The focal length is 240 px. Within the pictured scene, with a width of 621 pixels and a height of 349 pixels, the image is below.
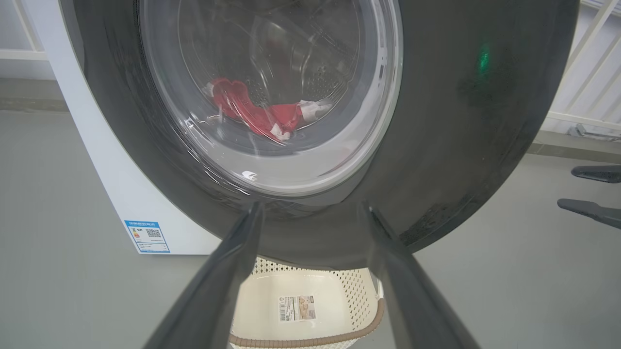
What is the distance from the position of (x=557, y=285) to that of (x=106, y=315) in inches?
45.99

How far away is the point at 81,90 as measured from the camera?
0.310m

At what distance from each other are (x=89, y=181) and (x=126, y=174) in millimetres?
368

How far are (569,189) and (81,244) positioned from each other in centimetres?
204.2

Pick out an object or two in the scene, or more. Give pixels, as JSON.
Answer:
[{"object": "clothes", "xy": [257, 114]}]

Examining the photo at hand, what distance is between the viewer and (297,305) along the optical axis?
19.73 inches

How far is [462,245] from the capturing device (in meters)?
0.743

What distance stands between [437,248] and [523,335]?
0.901 ft

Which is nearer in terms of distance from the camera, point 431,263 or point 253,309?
point 253,309

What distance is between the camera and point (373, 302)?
0.446 m

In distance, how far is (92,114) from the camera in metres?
0.331

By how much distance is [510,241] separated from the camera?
809 mm

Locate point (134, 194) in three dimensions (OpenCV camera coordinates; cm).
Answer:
(-32.1, 1.6, 42.2)

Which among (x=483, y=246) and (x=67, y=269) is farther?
(x=483, y=246)

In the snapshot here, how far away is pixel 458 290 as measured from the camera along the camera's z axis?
61.2cm

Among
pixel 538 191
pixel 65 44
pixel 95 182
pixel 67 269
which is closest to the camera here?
pixel 65 44

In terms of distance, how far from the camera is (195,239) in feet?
1.670

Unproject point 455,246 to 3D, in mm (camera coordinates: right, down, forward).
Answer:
(452, 191, 733)
